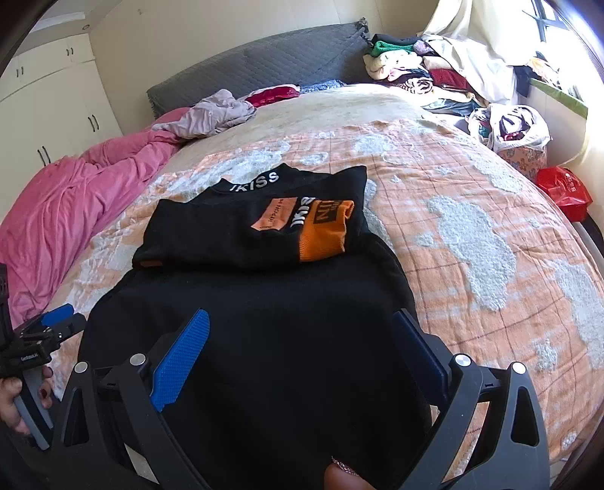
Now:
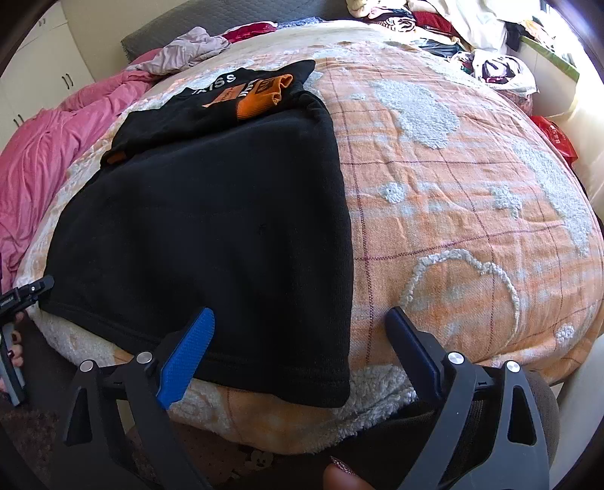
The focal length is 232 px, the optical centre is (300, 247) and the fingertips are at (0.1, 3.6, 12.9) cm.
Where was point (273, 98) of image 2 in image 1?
[341, 242]
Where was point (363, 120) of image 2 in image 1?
[437, 285]
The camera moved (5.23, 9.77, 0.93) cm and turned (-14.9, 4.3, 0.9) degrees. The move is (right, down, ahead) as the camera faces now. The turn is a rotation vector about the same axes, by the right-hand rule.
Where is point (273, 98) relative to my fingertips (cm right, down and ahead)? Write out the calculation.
Same point in image 1: (341, 242)
Lens distortion: too large to triangulate
Depth by eye ≈ 21.3 cm
Right of the camera ≈ -3.0 cm
Down from the camera ≈ -16.2 cm
From the fingertips = (right, down, depth) − fingertips = (-3.0, -16.2, 21.3) − (0.1, 3.6, 12.9) = (-3.1, -19.8, 8.4) cm
Is that point where the fingertips would close? no
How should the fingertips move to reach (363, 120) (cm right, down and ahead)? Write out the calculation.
Same point in image 1: (437, 285)
Lens distortion: too large to triangulate
Depth by eye ≈ 18.2 cm
Right of the camera ≈ 5.7 cm
Down from the camera ≈ -11.5 cm
From the fingertips = (right, down, depth) − fingertips = (5.7, -11.5, 18.2) − (0.1, 3.6, 12.9) = (5.6, -15.1, 5.3) cm
Is that point where the fingertips would close? no
